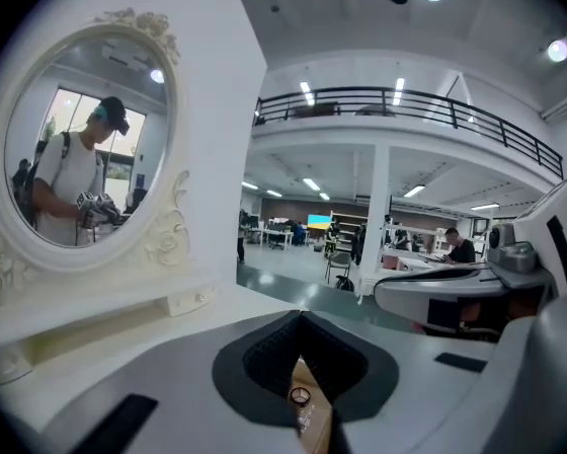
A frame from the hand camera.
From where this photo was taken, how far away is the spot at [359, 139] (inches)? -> 83.3
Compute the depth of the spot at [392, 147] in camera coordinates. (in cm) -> 198.4
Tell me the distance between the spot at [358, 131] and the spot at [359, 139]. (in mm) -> 144
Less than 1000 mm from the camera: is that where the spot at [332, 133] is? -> Nope.
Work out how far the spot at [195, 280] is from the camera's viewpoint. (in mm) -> 409
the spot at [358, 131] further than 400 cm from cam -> Nope.
